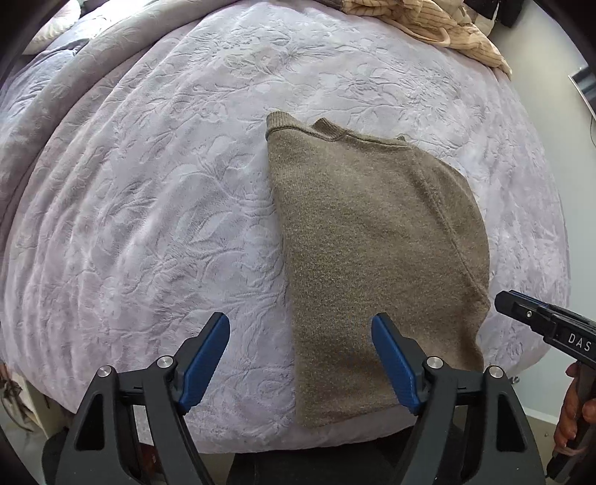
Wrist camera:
What distance separates the spot at (x=428, y=294) from the camera?
Answer:
~17.8 centimeters
how much further back is the spot at (x=243, y=174) compared to the spot at (x=284, y=380)
Answer:
~3.8 centimeters
how far the spot at (x=278, y=264) from the spot at (x=284, y=380)
Answer:
~11.1 centimeters
What's the z-distance of the spot at (x=266, y=324) from the camera?
Answer:
~20.5 centimeters
What's the camera depth reading for the spot at (x=227, y=247)?
Answer:
~21.6 centimeters
Okay, how far behind the spot at (x=278, y=264) does the spot at (x=434, y=114) sit?
Answer:
~5.7 centimeters
